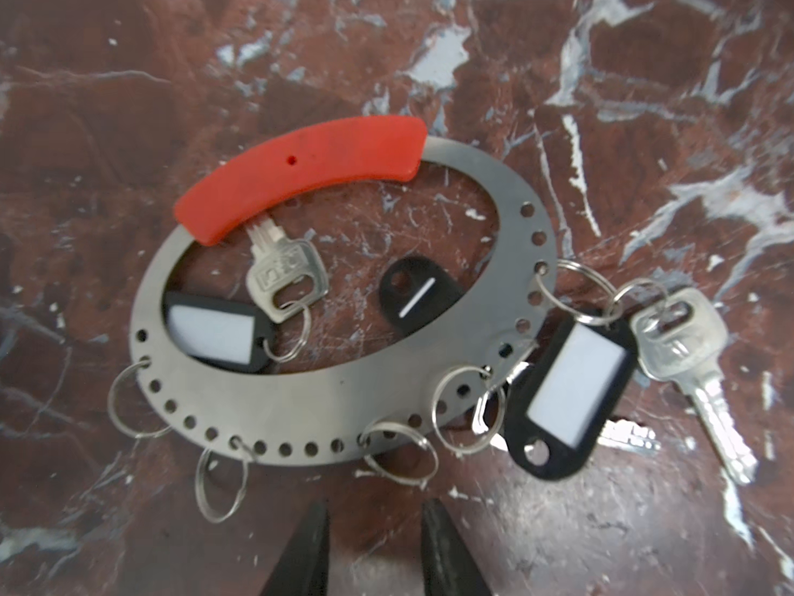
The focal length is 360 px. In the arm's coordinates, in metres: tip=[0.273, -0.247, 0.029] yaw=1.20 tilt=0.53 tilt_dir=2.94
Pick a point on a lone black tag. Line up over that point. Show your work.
Lone black tag: pixel (419, 293)
Going straight down, the gripper lands at: (378, 493)
Error right in the image ≈ 0.013 m
Error up in the image ≈ 0.059 m
Image right, in the arm's axes = (cos(yaw), sin(yaw)) = (cos(1.20), sin(1.20)) = (0.362, 0.932)
Image up, in the arm's axes = (-sin(yaw), cos(yaw)) = (-0.932, 0.362)
Move = error right × image right + error up × image up = 0.013 × (0.362, 0.932) + 0.059 × (-0.932, 0.362) = (-0.050, 0.033) m
Target = tip + move = (0.273, -0.247) + (-0.050, 0.033) = (0.223, -0.214) m
Distance to move = √((-0.050)² + 0.033²) = 0.060 m
Lined up before the move (within 0.02 m)? 0.060 ≥ 0.02, so no
